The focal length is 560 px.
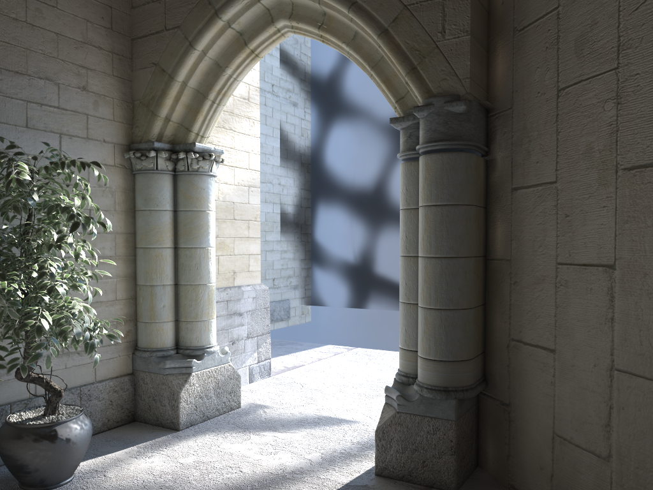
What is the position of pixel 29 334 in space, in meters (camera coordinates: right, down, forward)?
(-1.26, 0.27, 2.40)

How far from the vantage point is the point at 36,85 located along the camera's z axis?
2973 millimetres

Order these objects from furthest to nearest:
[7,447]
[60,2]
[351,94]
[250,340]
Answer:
[351,94], [250,340], [60,2], [7,447]

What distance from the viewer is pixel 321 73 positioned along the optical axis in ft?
16.3

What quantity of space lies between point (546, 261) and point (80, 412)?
2.21 meters

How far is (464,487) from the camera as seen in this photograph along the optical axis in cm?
259

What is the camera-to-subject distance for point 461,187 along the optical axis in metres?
2.49

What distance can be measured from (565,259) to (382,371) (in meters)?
2.98

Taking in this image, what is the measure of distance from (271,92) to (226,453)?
6114 mm

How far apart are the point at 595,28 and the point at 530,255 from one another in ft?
2.92

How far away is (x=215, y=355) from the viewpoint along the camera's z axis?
3631 mm

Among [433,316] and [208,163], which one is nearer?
[433,316]

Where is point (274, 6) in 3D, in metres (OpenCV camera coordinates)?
(-0.29, -1.47, 3.13)

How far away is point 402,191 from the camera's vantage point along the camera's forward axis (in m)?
2.80

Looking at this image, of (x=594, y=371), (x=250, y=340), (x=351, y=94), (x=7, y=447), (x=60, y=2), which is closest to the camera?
(x=594, y=371)

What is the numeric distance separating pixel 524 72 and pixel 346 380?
291 centimetres

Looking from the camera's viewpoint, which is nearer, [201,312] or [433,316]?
[433,316]

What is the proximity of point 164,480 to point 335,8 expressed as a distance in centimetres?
245

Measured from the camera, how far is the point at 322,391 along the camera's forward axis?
430 cm

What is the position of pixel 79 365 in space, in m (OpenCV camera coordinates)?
(-1.42, 0.54, 3.23)

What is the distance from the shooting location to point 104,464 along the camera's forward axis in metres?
2.86

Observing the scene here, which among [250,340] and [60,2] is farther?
[250,340]

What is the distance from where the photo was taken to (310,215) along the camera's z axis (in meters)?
5.08
